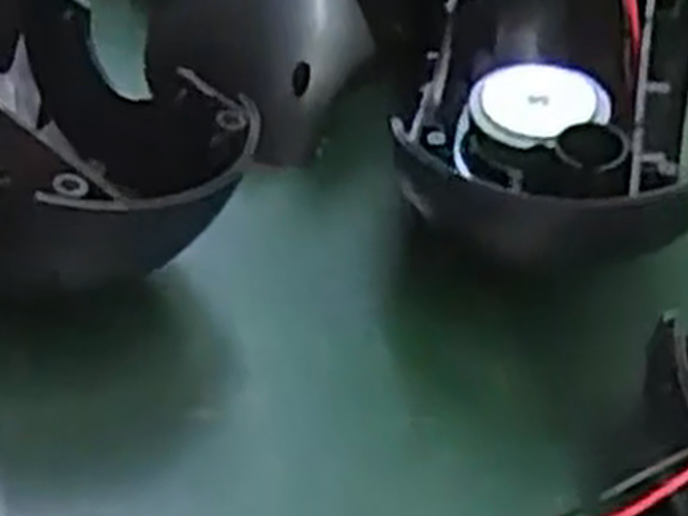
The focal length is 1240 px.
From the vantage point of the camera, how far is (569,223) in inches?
14.46

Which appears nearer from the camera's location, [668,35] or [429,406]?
[429,406]

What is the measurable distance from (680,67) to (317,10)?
12.7 centimetres

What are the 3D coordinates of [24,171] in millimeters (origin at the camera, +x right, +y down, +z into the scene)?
(-87, -24, 331)

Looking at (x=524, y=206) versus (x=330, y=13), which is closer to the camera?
(x=524, y=206)

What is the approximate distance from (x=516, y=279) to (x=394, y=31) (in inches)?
3.88

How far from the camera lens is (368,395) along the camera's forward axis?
0.379 meters

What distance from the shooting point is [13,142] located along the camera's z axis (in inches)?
12.72

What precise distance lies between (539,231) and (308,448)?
0.307 feet

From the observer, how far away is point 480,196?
0.363m

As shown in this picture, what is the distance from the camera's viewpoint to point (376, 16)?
431 mm

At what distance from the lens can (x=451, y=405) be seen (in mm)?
376

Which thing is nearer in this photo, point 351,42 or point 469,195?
point 469,195

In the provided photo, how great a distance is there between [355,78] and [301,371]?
11.9 centimetres

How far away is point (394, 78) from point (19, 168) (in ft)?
0.531

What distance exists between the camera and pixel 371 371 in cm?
38.6

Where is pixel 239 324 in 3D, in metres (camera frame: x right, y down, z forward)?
(-0.034, 0.021, 0.398)

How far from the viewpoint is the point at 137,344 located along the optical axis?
14.69 inches

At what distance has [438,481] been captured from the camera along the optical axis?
1.177 ft

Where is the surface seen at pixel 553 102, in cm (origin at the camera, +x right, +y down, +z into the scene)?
(6.8, -5.1, 41.6)

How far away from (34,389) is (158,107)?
94 mm
